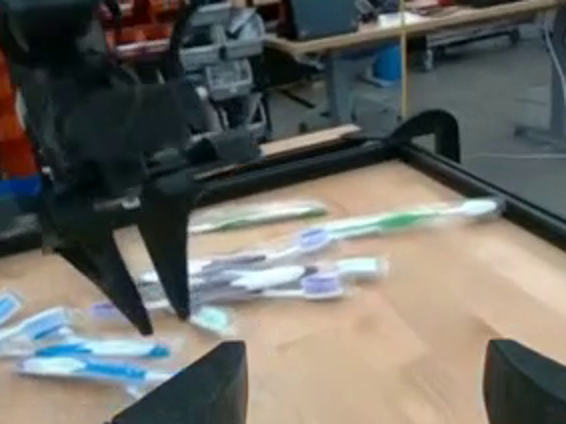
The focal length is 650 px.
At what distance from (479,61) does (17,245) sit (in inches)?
185.84

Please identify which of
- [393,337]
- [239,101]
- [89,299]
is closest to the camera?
[393,337]

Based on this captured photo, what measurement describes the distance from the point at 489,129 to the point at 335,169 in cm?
294.8

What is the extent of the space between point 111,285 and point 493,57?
5044mm

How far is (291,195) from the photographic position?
718 mm

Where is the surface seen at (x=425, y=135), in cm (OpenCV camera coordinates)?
(17.1, -9.1, 78.2)

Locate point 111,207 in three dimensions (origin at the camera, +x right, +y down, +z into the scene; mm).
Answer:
(-95, -2, 363)

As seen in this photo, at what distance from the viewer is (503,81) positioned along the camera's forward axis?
433.2 centimetres

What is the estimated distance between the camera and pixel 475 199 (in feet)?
2.049

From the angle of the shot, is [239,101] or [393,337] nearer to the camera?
[393,337]

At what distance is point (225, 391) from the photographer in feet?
0.275

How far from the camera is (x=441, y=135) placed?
0.792m

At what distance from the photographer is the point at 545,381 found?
0.275 feet

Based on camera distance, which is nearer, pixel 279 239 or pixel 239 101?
pixel 279 239

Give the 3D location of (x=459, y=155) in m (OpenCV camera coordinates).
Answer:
(0.219, -0.070, 0.805)

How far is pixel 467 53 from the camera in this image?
5.257 meters

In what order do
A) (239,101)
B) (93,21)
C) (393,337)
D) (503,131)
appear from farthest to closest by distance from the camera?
(503,131) → (239,101) → (393,337) → (93,21)

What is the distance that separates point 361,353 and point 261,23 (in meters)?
1.948

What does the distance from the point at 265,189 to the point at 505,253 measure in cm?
29.7

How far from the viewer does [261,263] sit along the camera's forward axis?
1.881 feet

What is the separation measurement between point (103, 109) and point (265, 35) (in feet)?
6.658

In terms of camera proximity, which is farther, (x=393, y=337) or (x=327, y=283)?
(x=327, y=283)

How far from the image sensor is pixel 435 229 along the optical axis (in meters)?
0.586
